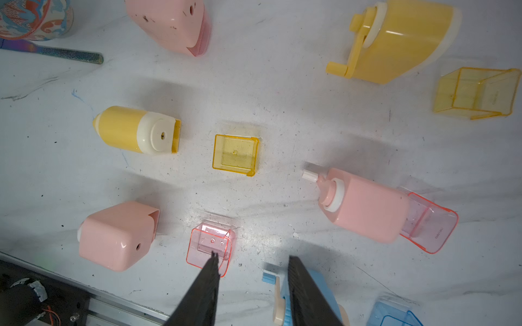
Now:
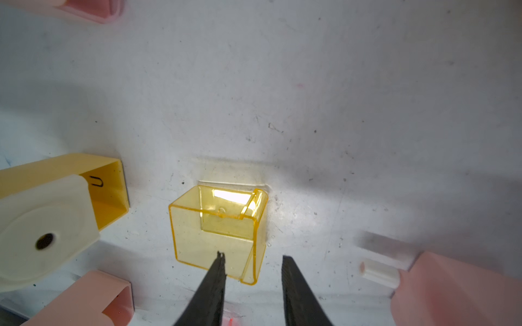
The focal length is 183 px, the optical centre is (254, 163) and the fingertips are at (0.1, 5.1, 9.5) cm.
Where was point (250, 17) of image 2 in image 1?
[260, 64]
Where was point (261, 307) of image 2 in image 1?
[250, 218]
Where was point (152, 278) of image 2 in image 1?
[178, 204]
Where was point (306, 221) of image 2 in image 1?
[278, 157]
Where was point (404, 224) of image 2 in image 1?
[321, 157]
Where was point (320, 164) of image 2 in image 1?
[285, 127]
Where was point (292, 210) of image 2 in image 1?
[272, 151]
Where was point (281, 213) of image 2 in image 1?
[266, 153]
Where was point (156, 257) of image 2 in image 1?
[186, 187]
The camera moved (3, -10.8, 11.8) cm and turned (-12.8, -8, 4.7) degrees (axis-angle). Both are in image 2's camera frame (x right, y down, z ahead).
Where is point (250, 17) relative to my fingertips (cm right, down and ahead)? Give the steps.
In image 1: (260, 64)
Lens distortion: small
With the camera's turn undone = (260, 64) rotated by (12.8, 8, -4.7) degrees = (278, 0)
Disparity in x = 278 - 250 = 28 px
Pixels from centre = 278 - 254 = 24 px
Depth = (focal length * move right - pixels from centre * move ahead) / disparity = (183 * 3 - 24 * 11.8) / 28 = (549 - 283.2) / 28 = 265.8 / 28 = 9.5 cm
Right of the camera ≈ -0.2 cm
Down from the camera ≈ -7.1 cm
Offset = (right, down, depth) - fingertips = (-0.2, -7.1, 9.5) - (0.1, 5.1, 9.5) = (-0.3, -12.2, 0.0) cm
Would the fingertips close on that exact spot? no
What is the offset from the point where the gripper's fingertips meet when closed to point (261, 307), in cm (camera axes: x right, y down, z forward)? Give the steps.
In image 1: (250, 218)
Lens distortion: small
With the camera's turn undone = (250, 218) rotated by (12.8, 8, -4.7) degrees = (278, 175)
Disparity in y = 175 - 307 = -132 px
Pixels from centre = 175 - 163 = 12 px
Depth = (focal length * move down - pixels from centre * move ahead) / disparity = (183 * (-10.8) - 12 * 11.8) / (-132) = (-1976.4 - 141.6) / (-132) = -2118 / (-132) = 16.0 cm
Right of the camera ≈ 0.6 cm
Down from the camera ≈ 11.8 cm
Offset = (right, down, depth) - fingertips = (0.6, 11.8, 16.0) - (0.1, 5.1, 9.5) = (0.5, 6.7, 6.5) cm
Would the fingertips close on that exact spot? no
